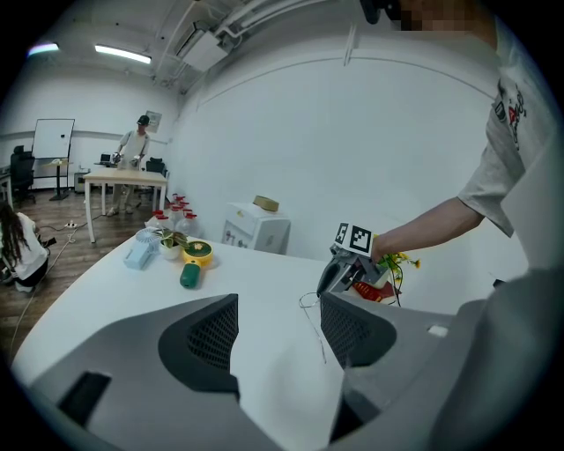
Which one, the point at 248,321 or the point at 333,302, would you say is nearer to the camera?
the point at 333,302

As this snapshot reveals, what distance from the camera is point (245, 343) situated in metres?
0.177

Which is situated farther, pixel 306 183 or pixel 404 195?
pixel 306 183

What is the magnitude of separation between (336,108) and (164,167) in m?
4.496

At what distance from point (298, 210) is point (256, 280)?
590mm

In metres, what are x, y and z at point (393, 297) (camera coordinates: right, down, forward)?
(0.394, 0.254, 0.360)

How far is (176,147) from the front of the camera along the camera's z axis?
2411 millimetres

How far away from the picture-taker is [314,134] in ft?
2.463

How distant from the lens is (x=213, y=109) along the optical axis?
4.851 feet

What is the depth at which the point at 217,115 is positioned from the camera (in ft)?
4.617

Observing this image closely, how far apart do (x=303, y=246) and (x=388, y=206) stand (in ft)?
1.748

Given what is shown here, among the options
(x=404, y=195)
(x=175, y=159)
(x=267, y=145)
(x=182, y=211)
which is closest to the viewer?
(x=404, y=195)

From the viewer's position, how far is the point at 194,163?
1761 millimetres

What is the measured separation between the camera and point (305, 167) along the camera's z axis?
2.639 feet

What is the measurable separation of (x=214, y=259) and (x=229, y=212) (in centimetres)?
44.5

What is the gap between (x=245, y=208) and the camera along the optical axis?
2.323ft

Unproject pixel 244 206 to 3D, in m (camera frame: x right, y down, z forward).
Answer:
(-0.211, -0.108, 0.728)
